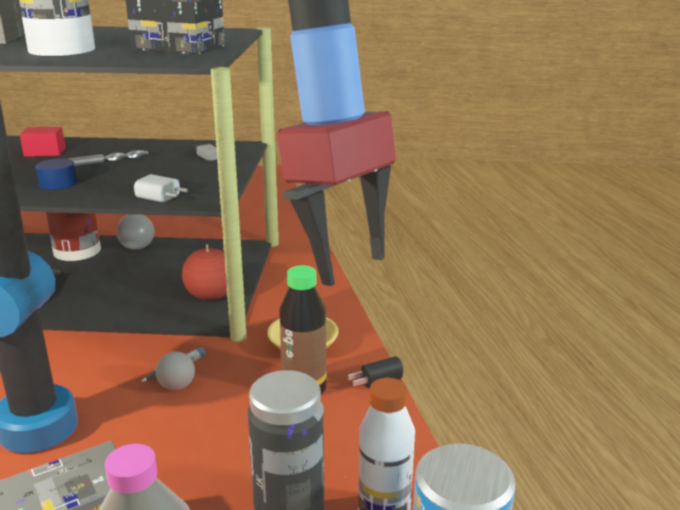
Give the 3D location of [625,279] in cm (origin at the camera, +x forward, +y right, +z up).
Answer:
(250.3, 97.6, -8.3)

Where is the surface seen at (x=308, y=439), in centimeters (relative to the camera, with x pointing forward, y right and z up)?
(56.9, -2.4, -14.3)

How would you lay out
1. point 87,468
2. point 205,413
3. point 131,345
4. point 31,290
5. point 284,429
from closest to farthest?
1. point 284,429
2. point 87,468
3. point 31,290
4. point 205,413
5. point 131,345

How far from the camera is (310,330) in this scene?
77.3 cm

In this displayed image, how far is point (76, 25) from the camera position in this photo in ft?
2.783

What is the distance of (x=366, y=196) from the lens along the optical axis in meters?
0.632

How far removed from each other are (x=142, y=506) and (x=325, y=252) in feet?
0.765

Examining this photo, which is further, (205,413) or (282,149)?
(205,413)

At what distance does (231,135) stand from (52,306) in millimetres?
379

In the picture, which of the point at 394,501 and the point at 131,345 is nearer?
the point at 394,501

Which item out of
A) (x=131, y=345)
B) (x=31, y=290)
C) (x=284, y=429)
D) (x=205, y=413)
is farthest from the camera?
(x=131, y=345)

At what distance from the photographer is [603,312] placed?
90.52 inches

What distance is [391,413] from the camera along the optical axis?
0.591 m

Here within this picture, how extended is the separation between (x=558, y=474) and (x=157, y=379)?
1.140 meters

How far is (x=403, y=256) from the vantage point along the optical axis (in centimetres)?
266.2

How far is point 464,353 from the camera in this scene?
2089 millimetres

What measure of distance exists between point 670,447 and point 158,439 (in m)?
1.401

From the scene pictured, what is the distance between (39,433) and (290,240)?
1.820 ft

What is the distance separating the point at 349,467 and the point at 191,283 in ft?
1.209

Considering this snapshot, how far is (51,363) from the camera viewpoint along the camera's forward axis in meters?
0.873

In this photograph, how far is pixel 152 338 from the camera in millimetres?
923

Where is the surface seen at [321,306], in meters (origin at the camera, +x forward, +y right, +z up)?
(0.779, -0.019, -0.055)

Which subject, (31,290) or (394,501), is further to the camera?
(31,290)
